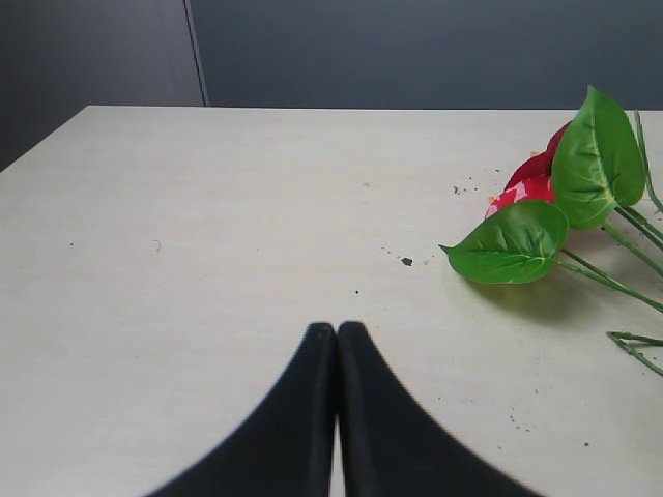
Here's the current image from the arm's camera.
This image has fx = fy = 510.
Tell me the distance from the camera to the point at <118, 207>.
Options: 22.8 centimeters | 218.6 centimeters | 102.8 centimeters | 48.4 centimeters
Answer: 48.4 centimeters
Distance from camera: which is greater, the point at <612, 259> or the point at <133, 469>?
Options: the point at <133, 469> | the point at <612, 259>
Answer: the point at <612, 259>
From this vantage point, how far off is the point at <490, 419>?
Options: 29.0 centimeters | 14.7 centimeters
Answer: 29.0 centimeters
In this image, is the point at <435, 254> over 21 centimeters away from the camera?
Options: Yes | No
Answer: Yes
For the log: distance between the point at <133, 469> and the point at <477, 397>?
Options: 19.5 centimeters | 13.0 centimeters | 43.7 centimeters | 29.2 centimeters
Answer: 19.5 centimeters
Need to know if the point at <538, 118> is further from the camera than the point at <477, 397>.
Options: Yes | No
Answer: Yes
